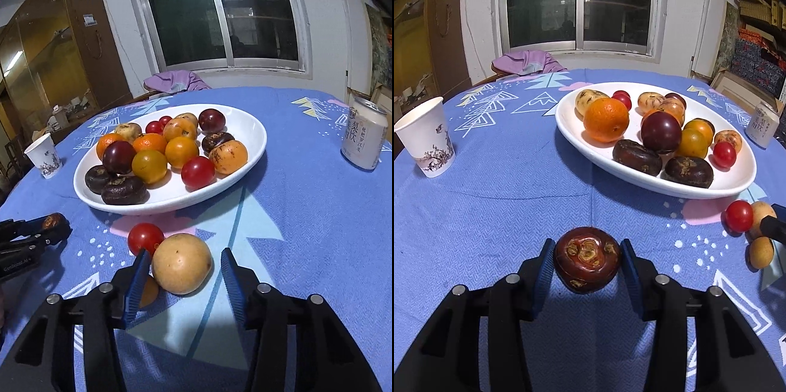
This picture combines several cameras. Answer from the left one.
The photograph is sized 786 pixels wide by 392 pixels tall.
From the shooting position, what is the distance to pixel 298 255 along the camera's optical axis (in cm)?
12.6

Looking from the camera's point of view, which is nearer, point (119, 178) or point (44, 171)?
point (119, 178)

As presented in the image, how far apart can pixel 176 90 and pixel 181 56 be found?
0.525 m

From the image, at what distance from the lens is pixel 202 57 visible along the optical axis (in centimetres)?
113.9

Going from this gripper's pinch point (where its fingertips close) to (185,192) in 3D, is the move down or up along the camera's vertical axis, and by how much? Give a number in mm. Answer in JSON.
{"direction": "up", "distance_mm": 47}

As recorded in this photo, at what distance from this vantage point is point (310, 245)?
5.09 inches

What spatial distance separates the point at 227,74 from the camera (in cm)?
109.3

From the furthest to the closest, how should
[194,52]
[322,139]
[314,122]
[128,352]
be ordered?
1. [194,52]
2. [314,122]
3. [322,139]
4. [128,352]

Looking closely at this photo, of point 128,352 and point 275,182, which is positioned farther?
point 275,182

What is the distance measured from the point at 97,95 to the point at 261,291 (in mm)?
1330

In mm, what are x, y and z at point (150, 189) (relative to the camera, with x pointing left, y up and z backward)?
(49, 7, -196)

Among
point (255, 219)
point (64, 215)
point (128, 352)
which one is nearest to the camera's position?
point (128, 352)

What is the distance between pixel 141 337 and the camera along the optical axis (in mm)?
98

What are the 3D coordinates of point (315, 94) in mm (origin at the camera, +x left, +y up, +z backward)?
(-343, 294, -391)

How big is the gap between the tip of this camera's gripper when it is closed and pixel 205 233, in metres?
0.036

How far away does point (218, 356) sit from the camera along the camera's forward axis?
8.4 centimetres

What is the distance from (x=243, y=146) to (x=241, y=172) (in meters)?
0.035

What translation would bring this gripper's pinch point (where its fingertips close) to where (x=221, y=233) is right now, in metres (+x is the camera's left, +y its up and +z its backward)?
(-0.027, 0.011, -0.028)

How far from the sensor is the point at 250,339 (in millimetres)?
89

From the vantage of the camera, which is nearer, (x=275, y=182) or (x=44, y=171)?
(x=275, y=182)

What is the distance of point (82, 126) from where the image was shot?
1.749ft

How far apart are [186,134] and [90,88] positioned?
1131mm

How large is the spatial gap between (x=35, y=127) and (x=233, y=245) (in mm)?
2080

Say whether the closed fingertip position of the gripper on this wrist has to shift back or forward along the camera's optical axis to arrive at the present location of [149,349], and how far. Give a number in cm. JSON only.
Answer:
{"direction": "back", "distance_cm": 3.5}

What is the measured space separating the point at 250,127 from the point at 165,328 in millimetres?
244

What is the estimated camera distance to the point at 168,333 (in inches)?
3.93

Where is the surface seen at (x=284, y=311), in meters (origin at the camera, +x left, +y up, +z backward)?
(-0.037, -0.046, -0.059)
